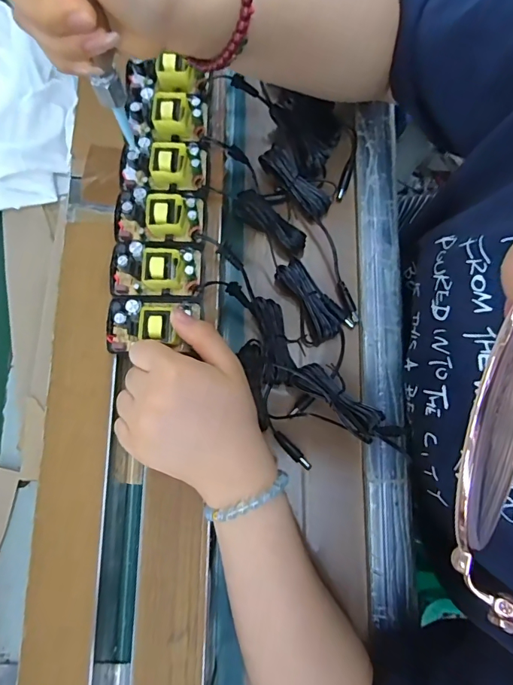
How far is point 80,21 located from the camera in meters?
0.204

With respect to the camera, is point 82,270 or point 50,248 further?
point 50,248

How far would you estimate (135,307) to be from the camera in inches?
11.96

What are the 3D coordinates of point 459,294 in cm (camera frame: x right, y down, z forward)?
(14.1, -3.3, 29.8)

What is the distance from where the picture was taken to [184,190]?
337 mm

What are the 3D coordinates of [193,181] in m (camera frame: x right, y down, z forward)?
(-0.049, -0.125, 0.335)

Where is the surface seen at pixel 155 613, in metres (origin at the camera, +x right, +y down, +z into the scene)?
(-0.068, 0.181, 0.289)

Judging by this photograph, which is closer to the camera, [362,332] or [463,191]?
[463,191]

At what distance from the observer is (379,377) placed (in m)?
0.358

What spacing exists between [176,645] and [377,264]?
32.5 cm

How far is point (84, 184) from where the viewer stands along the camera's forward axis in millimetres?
345

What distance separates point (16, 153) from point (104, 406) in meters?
0.215

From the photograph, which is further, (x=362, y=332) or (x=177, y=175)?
(x=362, y=332)

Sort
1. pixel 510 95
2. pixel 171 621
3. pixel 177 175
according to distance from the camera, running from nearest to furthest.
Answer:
pixel 510 95 → pixel 171 621 → pixel 177 175

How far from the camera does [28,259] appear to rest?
0.375 metres

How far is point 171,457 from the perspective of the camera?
27.2 cm

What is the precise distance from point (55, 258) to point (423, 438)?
0.342 metres

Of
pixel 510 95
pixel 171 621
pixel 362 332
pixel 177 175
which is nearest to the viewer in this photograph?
pixel 510 95

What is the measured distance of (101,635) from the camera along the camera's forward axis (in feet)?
1.058

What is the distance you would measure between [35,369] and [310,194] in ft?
0.915

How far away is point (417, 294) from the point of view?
34.0cm

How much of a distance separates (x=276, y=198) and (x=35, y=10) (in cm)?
23.0

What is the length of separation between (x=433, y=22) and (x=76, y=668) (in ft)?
1.625
